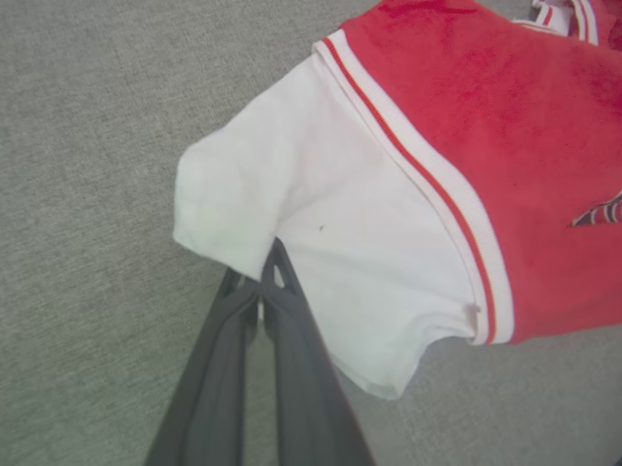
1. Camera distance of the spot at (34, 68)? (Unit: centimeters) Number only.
12.5
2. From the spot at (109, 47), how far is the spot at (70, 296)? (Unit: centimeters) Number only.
11.5
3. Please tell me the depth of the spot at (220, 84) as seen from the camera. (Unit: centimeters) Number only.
14.5
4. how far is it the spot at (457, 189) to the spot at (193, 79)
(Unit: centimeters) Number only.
13.1
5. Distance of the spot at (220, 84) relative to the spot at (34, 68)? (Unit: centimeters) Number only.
8.4
